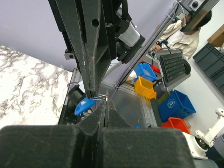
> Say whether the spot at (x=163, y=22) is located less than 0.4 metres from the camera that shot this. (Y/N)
N
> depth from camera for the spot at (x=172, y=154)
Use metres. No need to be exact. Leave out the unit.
0.03
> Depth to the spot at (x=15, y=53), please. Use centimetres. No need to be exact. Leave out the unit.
70
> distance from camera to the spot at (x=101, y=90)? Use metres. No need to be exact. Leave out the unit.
0.84
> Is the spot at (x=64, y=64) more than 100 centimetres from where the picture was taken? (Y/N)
N
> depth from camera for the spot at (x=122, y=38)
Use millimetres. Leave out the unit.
421
